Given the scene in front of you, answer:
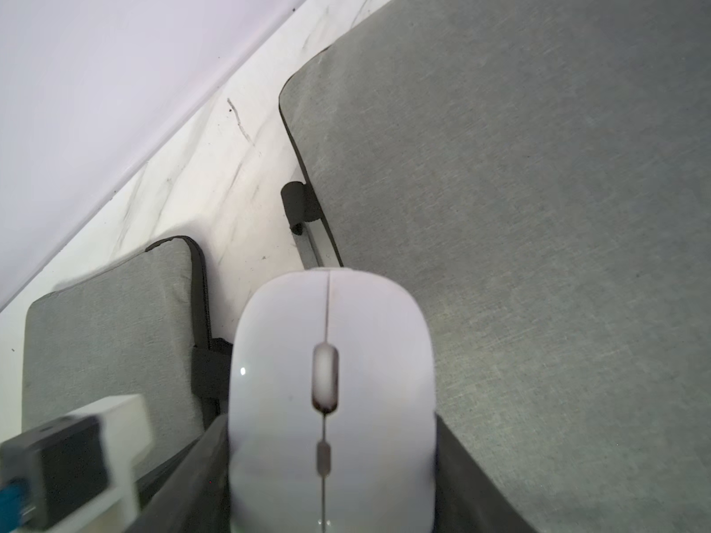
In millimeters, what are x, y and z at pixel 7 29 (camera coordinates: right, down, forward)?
(-332, -211, 248)

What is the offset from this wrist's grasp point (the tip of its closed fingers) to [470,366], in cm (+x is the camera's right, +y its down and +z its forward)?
(8.1, 0.9, 10.4)

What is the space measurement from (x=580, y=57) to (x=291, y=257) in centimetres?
25.7

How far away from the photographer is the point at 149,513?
5.7 centimetres

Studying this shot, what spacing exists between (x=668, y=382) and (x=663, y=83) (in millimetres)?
165

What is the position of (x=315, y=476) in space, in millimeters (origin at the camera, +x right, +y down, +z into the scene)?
(-10, 47, 72)

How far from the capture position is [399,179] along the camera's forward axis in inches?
9.13

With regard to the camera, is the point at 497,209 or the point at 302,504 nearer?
the point at 302,504

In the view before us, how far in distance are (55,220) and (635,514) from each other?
0.66 meters

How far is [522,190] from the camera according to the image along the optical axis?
208 mm

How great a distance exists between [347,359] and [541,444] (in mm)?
170

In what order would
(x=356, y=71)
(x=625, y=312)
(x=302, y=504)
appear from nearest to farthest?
(x=302, y=504)
(x=625, y=312)
(x=356, y=71)

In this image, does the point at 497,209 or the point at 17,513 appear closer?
the point at 17,513

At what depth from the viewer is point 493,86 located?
0.23 metres

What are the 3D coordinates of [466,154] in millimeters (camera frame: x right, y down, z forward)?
(77, -75, 222)

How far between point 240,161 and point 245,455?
320 millimetres

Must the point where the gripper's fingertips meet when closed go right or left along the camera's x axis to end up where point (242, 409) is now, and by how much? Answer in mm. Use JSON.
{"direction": "left", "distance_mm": 20}

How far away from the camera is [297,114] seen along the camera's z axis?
0.27 meters

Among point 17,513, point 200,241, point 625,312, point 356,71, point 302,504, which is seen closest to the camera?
point 302,504

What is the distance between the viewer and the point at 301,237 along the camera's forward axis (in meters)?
0.28

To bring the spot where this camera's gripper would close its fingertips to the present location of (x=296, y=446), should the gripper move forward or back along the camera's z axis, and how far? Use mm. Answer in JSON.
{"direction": "back", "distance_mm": 23}

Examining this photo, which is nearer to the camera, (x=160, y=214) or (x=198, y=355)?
(x=198, y=355)

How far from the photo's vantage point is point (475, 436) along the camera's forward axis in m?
0.19

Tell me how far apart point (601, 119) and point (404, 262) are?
147 mm

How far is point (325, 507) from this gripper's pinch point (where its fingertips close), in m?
0.02

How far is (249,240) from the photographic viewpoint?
12.18 inches

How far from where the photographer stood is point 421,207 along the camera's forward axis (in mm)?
223
